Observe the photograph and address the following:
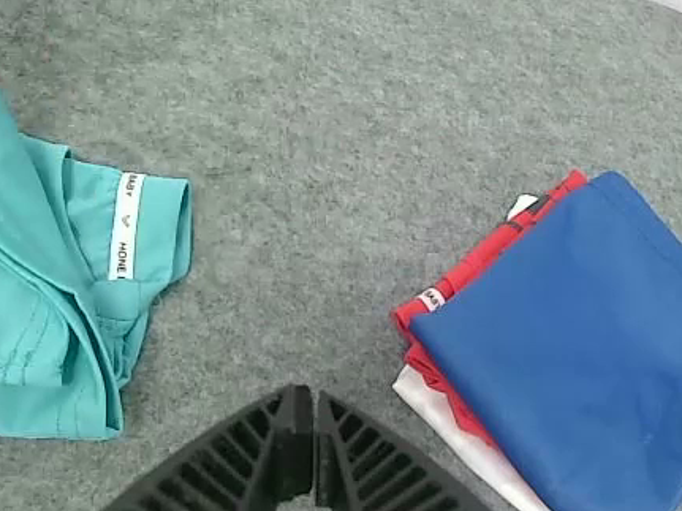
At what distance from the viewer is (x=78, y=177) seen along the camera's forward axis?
0.325 metres

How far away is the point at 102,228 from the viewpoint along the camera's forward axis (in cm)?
31.8

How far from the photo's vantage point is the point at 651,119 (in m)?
0.537

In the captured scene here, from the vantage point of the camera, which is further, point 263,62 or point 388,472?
point 263,62

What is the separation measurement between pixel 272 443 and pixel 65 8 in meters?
0.334

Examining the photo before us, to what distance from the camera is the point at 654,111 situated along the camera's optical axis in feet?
1.783

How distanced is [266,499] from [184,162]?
276 mm

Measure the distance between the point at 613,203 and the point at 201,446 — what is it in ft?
1.093

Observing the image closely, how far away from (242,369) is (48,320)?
0.085 meters

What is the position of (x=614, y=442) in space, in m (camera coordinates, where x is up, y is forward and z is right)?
(-0.084, 0.314, 0.123)

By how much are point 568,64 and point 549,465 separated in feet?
1.089

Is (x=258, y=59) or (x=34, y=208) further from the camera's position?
(x=258, y=59)

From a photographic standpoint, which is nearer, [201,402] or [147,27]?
[201,402]

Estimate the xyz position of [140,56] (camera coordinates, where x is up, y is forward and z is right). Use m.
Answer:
(0.104, 0.385, -0.105)

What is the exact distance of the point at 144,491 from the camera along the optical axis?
9.8cm

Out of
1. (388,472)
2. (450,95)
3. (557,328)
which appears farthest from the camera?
(450,95)

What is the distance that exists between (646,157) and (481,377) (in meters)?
0.285

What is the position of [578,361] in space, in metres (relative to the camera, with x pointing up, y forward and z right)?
(-0.050, 0.334, 0.113)

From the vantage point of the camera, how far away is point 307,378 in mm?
336

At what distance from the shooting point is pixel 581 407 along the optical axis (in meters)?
0.321

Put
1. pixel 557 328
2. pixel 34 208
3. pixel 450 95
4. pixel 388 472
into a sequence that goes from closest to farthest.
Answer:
pixel 388 472, pixel 34 208, pixel 557 328, pixel 450 95

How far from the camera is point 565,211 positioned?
38.1 centimetres

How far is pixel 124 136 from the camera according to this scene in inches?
14.12
